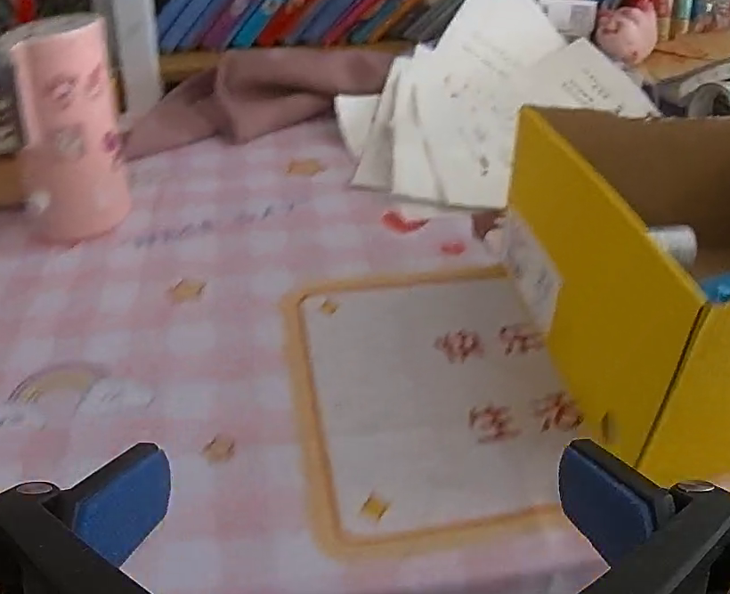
### How far off is the point at <354, 168> from whoever took this picture? Answer in a sentence.
The point at <354, 168> sits about 59.3 centimeters away.

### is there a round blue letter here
No.

### is there a yellow cardboard box here
Yes.

### i need the depth for the pink cloth seen at <274, 88>
Tell me briefly. If it isn't there, say "absent".
67.3 centimeters, roughly.

### How far does the camera sit from the point at <388, 545>? Tell me briefly.
About 28.5 centimeters.

